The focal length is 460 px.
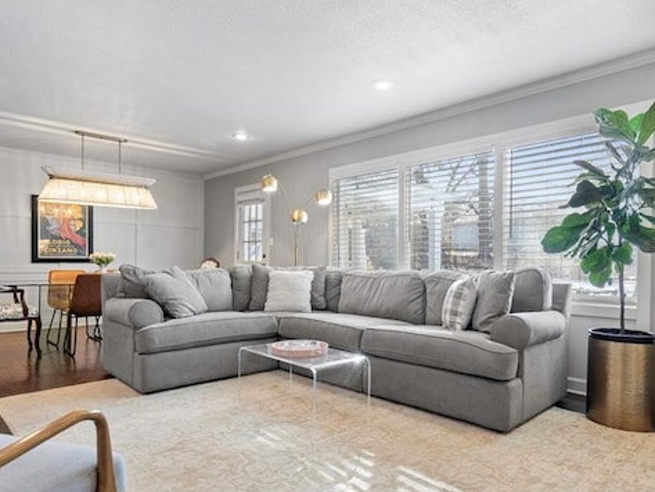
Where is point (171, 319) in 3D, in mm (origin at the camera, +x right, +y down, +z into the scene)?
(-1229, 586, 3771)

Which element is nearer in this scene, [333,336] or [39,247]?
[333,336]

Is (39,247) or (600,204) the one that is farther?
(39,247)

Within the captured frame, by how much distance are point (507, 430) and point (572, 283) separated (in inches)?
55.5

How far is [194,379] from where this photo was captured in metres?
3.63

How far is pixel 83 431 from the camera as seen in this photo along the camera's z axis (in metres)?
2.69

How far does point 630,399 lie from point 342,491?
5.94ft

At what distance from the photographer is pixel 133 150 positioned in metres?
6.46

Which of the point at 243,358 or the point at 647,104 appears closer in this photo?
the point at 647,104

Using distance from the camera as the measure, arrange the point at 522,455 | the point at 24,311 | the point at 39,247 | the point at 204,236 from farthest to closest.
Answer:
the point at 204,236 > the point at 39,247 > the point at 24,311 > the point at 522,455

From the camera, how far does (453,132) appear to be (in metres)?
4.31

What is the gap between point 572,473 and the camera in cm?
202

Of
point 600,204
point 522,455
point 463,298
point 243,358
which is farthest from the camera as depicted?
point 243,358

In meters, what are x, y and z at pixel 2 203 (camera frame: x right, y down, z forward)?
(-4.30, -0.57, 6.55)

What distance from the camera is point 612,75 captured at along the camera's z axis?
319 cm

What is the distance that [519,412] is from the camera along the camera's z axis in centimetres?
257

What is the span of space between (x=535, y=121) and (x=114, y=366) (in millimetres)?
3998

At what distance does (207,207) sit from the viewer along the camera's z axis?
8.23m

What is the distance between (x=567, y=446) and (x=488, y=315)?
0.95m

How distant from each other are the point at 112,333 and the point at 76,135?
2988 mm

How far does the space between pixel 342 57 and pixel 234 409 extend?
8.35 feet

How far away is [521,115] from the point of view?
3739 mm

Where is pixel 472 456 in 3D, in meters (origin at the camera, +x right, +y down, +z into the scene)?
(0.74, 1.06, 2.23)
